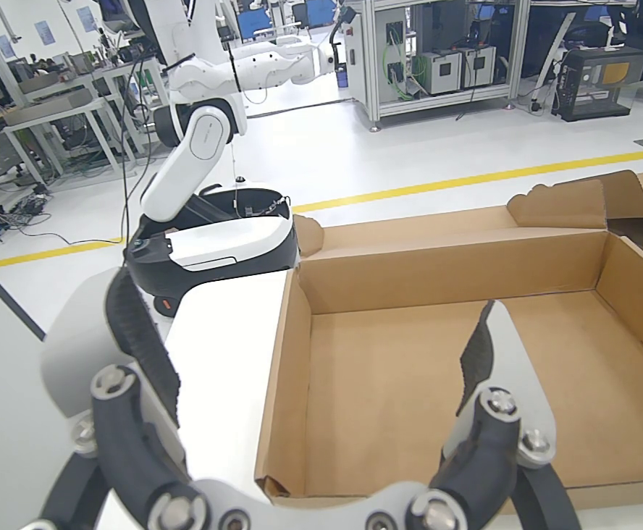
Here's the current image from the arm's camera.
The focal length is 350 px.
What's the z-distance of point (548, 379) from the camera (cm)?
28.7 centimeters
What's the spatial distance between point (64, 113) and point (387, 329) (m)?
3.711 meters
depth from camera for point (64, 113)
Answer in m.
2.904 meters
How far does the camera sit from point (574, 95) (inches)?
99.1 inches
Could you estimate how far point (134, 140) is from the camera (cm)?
334.7 centimeters
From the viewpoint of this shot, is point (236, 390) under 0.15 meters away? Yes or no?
no
